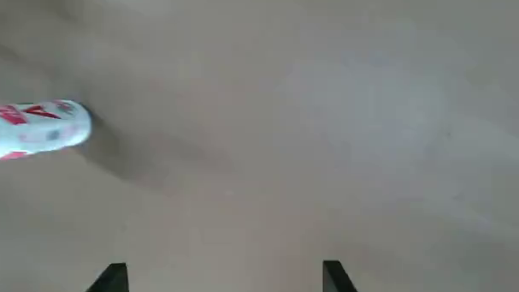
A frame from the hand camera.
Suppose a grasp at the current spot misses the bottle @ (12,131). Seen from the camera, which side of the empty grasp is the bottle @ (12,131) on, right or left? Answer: Left
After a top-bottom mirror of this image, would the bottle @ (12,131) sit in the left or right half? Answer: Left
